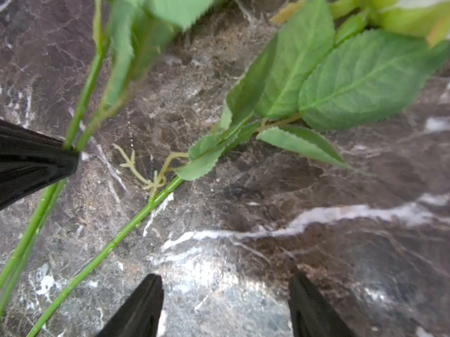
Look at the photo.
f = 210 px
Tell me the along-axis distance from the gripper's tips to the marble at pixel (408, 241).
Ignoring sideways offset, the marble at pixel (408, 241) is ahead of the fingertips along the tool axis by 1.4 cm.
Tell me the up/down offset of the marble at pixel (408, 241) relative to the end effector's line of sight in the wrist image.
Seen from the wrist camera, the marble at pixel (408, 241) sits off the gripper axis vertically, at 1.2 cm up.
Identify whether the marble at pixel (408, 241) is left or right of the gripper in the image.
The marble at pixel (408, 241) lies to the gripper's right.
